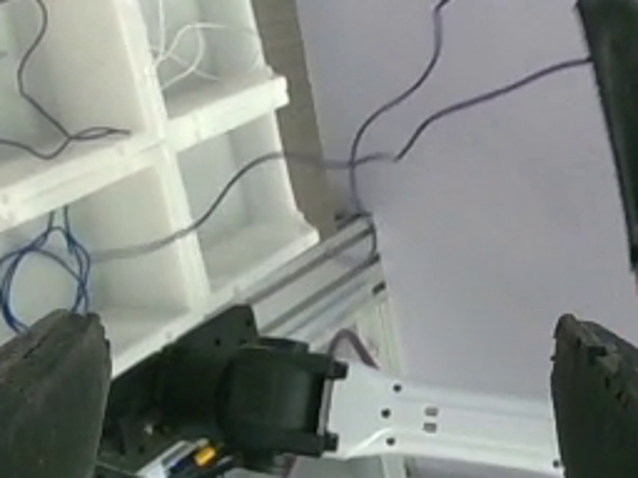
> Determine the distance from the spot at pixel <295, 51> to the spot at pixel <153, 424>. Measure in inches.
14.2 in
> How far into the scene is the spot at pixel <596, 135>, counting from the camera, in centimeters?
81.6 cm
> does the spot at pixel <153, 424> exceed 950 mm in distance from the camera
no
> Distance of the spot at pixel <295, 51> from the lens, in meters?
0.880 m
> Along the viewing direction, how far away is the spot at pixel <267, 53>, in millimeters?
842 mm
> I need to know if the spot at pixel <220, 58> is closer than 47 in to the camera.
yes
